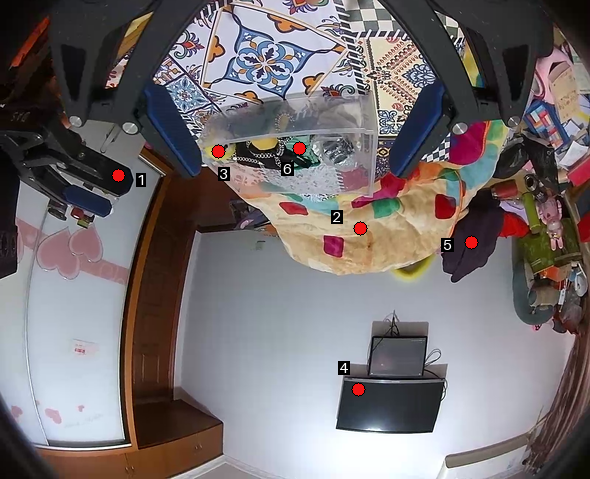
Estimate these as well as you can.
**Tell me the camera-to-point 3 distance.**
0.309 metres

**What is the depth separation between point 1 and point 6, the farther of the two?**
0.235 metres

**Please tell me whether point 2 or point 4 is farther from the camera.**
point 4

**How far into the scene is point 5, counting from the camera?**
0.688 metres

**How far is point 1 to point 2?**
0.762 metres

